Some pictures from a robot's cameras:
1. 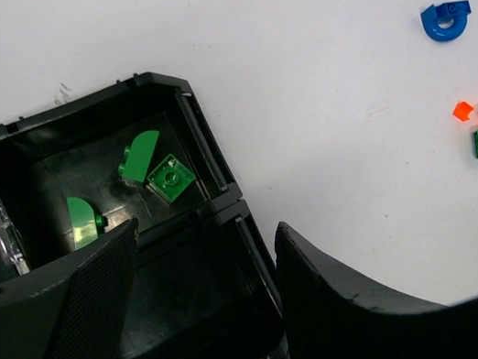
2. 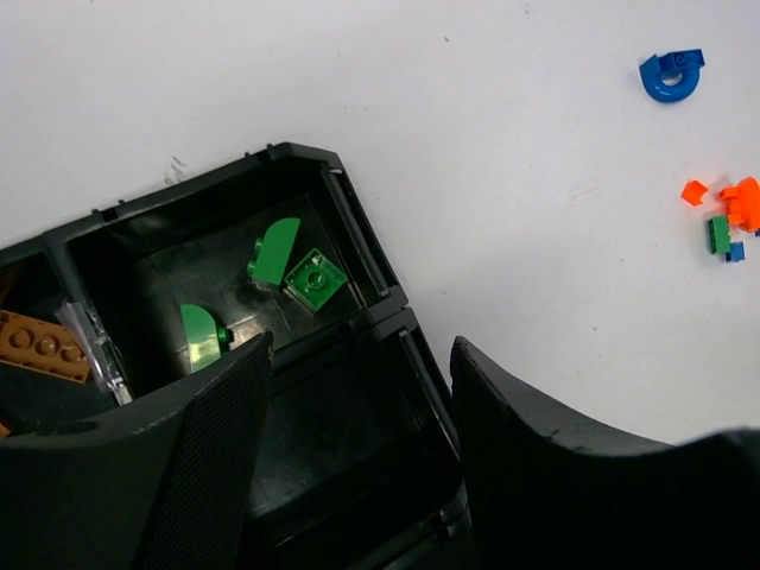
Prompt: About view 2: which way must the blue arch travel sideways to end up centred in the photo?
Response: left

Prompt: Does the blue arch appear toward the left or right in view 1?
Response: right

